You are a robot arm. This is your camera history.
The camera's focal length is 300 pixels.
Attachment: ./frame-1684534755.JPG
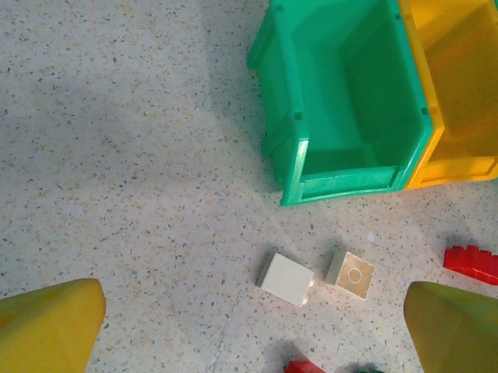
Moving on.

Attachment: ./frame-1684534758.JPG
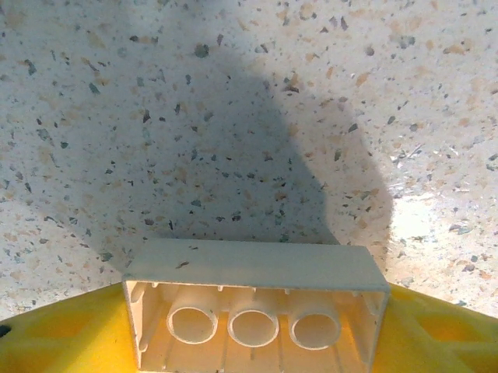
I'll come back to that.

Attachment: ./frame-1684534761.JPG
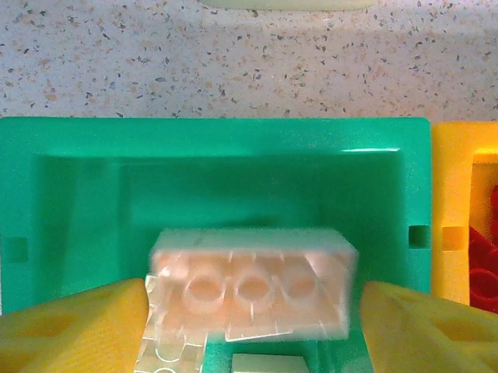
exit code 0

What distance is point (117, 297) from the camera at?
7.7 cm
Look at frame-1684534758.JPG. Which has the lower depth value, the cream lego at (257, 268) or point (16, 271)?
the cream lego at (257, 268)
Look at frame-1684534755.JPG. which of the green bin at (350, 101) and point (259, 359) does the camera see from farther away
the green bin at (350, 101)
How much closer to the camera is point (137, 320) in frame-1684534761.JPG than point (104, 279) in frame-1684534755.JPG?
14.3 cm
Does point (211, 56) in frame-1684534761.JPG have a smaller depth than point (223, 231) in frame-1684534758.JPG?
no
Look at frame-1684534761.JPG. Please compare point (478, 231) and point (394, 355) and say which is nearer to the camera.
point (394, 355)
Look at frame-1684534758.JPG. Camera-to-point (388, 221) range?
8.9 cm
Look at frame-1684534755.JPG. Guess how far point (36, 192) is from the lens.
22.9 cm
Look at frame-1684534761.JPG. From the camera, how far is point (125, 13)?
15.6 cm
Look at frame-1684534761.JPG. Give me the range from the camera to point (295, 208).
15.8 cm
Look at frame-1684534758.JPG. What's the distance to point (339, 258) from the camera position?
8.3 cm
